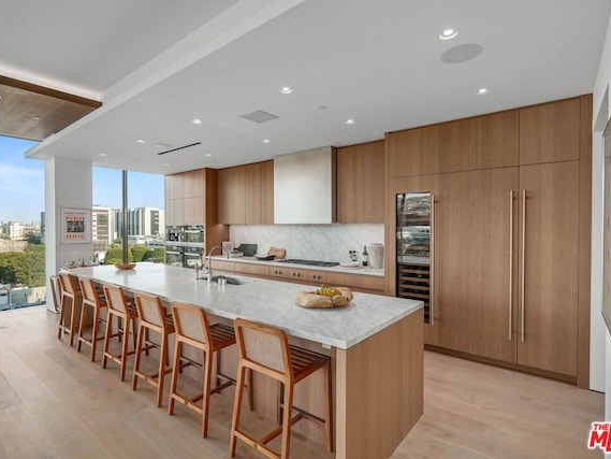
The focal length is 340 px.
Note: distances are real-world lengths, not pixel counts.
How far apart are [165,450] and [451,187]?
3381 millimetres

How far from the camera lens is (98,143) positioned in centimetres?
445

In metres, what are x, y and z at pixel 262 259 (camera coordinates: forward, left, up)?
(5.70, 0.74, -0.51)

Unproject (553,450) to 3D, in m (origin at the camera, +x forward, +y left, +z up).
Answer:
(2.15, -1.55, -1.39)

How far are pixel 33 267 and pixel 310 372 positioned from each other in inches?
231

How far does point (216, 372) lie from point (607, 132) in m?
2.98

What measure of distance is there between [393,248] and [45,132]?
5.16 meters

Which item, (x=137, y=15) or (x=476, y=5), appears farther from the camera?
(x=137, y=15)

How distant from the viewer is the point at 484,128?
11.1 ft

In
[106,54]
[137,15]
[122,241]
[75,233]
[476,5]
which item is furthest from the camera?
[122,241]

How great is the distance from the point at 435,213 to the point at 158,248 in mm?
5948

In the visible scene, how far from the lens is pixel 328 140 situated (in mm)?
4467

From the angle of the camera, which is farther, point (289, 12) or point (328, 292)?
point (328, 292)

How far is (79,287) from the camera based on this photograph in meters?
4.01

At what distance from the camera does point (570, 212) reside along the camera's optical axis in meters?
2.99

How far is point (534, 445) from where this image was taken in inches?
86.6

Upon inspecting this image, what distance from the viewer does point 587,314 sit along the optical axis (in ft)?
9.55

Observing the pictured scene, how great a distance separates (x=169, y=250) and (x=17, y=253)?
8.24ft

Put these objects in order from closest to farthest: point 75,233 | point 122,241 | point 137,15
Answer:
point 137,15 < point 75,233 < point 122,241

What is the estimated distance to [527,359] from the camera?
320 cm

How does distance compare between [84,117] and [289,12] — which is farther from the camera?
[84,117]

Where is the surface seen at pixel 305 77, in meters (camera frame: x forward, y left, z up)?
(2.54, 0.00, 1.15)

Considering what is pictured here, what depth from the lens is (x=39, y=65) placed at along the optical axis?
10.2ft
